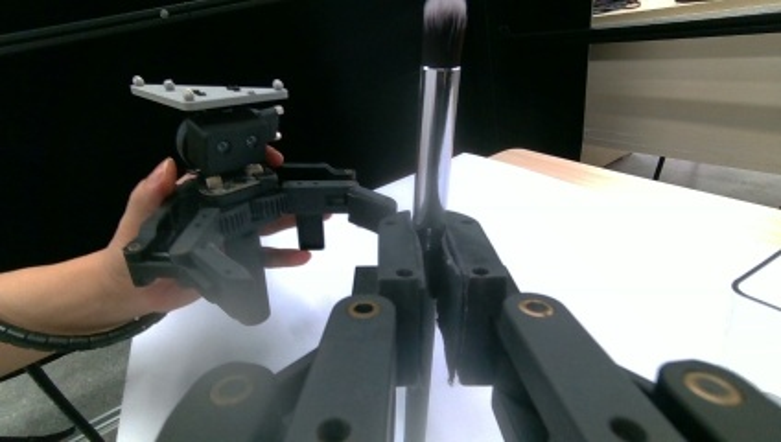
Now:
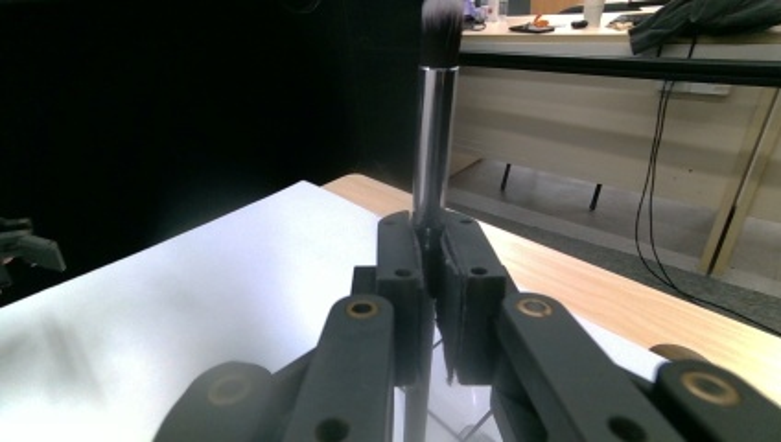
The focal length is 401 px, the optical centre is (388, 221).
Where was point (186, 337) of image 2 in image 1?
hidden
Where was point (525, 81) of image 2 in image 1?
[695, 60]
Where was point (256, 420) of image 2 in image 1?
on the gripper
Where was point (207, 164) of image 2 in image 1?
[352, 154]
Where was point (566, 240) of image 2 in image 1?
hidden
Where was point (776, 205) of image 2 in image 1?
out of view
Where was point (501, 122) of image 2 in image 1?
[659, 110]
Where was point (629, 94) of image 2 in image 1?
out of view
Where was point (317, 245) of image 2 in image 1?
[499, 208]
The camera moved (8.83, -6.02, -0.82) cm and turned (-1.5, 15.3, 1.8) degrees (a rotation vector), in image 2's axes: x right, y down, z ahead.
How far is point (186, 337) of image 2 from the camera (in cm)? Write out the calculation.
Match in image 1: hidden, so can't triangulate
Depth by eye ≈ 37.9 cm
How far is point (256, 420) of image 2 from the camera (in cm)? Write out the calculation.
Match in image 1: it moves with the camera, so can't triangulate
Depth by eye ≈ 5.0 cm
